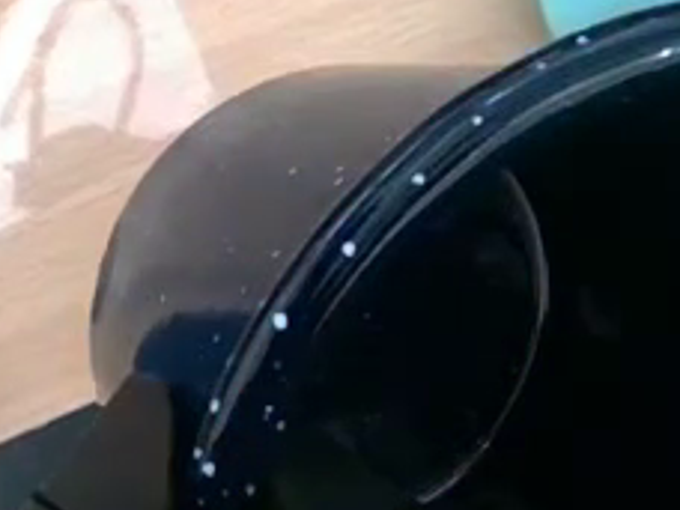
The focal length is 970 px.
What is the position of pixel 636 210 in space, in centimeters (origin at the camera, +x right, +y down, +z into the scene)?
(4.1, -0.6, 15.2)

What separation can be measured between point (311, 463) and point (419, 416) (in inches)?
3.38

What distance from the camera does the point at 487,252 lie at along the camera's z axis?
166mm

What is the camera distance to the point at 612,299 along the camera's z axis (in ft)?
0.541

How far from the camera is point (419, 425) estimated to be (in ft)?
0.548

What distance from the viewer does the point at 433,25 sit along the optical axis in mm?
246

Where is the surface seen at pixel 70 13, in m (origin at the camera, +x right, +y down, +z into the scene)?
(-0.063, -0.058, 0.222)

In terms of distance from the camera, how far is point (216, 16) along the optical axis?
231 millimetres

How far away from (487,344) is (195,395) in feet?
0.267

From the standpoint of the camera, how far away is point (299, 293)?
0.080 meters

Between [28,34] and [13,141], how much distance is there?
2.6 centimetres

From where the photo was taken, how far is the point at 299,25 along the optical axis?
237 millimetres

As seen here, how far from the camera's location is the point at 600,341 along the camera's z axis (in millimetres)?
167

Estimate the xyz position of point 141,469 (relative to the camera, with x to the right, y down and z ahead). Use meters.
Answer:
(-0.016, 0.018, 0.077)

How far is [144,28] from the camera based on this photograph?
0.227m

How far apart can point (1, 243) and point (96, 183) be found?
0.027m
